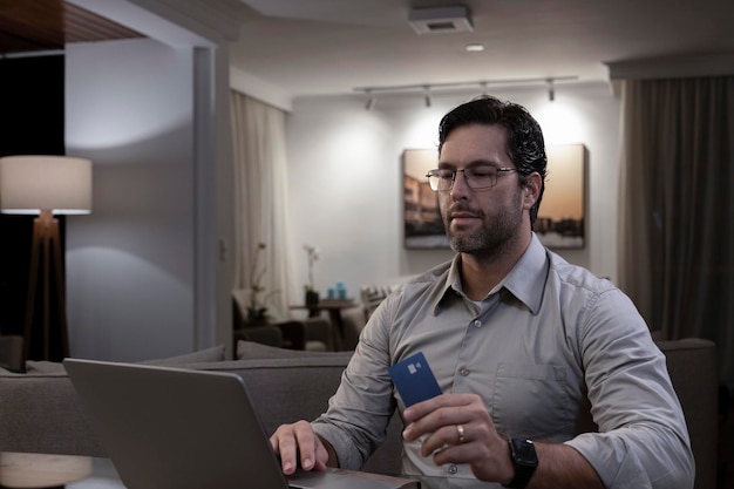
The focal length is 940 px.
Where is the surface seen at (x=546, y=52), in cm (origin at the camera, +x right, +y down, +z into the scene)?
(119, -128, 625)

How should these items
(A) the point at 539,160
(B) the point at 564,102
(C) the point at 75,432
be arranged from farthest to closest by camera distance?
(B) the point at 564,102 > (C) the point at 75,432 > (A) the point at 539,160

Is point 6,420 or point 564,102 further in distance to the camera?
point 564,102

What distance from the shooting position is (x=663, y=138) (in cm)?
647

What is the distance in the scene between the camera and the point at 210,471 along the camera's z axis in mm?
1113

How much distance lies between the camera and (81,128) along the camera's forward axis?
5164 mm

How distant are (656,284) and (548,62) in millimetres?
1721

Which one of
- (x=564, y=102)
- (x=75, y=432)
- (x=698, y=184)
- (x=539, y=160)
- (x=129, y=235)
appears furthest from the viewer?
(x=564, y=102)

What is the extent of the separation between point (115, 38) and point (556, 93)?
12.3ft

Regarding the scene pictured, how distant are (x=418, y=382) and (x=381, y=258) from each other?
694 centimetres

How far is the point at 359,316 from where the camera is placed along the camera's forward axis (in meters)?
7.32

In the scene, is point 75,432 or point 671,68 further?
point 671,68

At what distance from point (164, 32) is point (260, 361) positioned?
2.79m

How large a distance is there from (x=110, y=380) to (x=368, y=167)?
6961mm

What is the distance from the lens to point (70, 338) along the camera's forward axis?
17.0 ft

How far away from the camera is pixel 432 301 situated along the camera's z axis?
1754 mm

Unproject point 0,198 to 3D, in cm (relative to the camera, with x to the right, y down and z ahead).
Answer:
(-180, -22, 462)

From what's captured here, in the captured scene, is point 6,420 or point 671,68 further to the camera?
point 671,68

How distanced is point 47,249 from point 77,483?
11.5ft

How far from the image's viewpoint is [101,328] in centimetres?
516

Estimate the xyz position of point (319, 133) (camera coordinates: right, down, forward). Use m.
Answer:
(-0.41, -0.96, 8.13)

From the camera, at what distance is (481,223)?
1607 mm

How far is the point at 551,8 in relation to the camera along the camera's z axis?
500 centimetres
